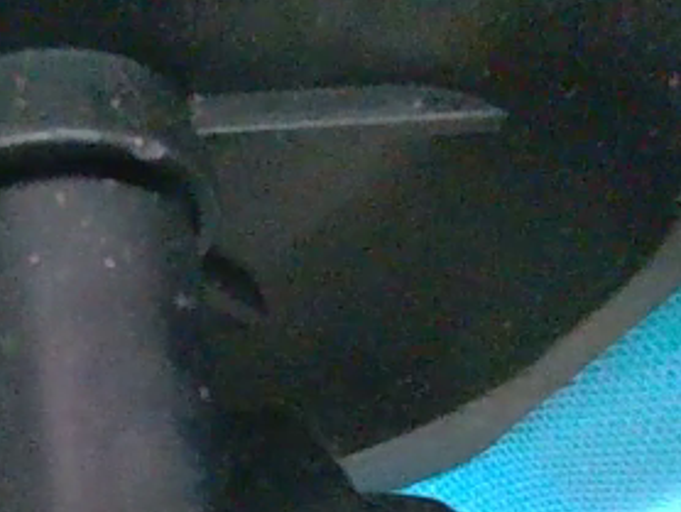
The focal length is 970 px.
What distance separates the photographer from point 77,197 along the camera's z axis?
58 millimetres

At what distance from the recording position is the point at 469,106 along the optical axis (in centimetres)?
6.9

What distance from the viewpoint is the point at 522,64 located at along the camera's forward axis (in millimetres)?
67

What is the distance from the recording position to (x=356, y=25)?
0.063 m

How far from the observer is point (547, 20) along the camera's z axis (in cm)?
6.5

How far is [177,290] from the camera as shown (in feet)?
0.201

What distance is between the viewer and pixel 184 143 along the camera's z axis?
0.061 m

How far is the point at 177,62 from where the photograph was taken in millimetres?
61
